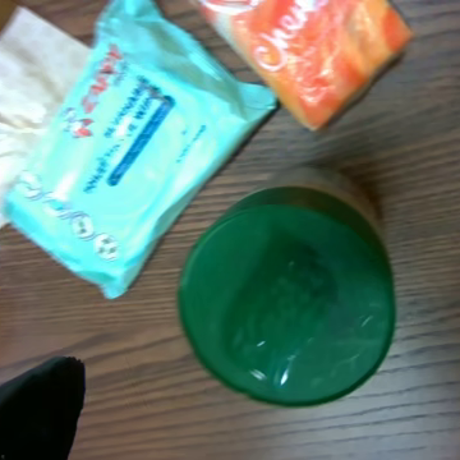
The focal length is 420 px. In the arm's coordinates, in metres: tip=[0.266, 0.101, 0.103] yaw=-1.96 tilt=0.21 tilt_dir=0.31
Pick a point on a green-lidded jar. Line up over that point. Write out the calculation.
Green-lidded jar: at (289, 295)
Spot straight below the gripper: (297, 320)
Offset right in the picture ≈ -0.003 m
Offset up in the picture ≈ 0.007 m
Picture right, in the arm's axes = (cos(yaw), sin(yaw)) = (cos(-1.96), sin(-1.96)) = (-0.379, -0.925)
Picture up, in the arm's axes = (-sin(yaw), cos(yaw)) = (0.925, -0.379)
Move = offset right × picture right + offset up × picture up = -0.003 × (-0.379, -0.925) + 0.007 × (0.925, -0.379) = (0.008, 0.000) m
Goal = tip + move = (0.266, 0.101) + (0.008, 0.000) = (0.274, 0.101) m
Distance to move = √(0.008² + 0.000²) = 0.008 m
Already lined up (within 0.02 m)? 0.008 < 0.02, so yes
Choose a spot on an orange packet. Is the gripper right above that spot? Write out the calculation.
Orange packet: at (317, 45)
Spot straight below the gripper: (297, 320)
Offset right in the picture ≈ -0.001 m
Offset up in the picture ≈ 0.084 m
Picture right, in the arm's axes = (cos(yaw), sin(yaw)) = (cos(-1.96), sin(-1.96)) = (-0.379, -0.925)
Picture up, in the arm's axes = (-sin(yaw), cos(yaw)) = (0.925, -0.379)
Move = offset right × picture right + offset up × picture up = -0.001 × (-0.379, -0.925) + 0.084 × (0.925, -0.379) = (0.078, -0.031) m
Goal = tip + move = (0.266, 0.101) + (0.078, -0.031) = (0.344, 0.070) m
Distance to move = √(0.078² + (-0.031)²) = 0.084 m
Lined up (within 0.02 m)? 0.084 ≥ 0.02, so no
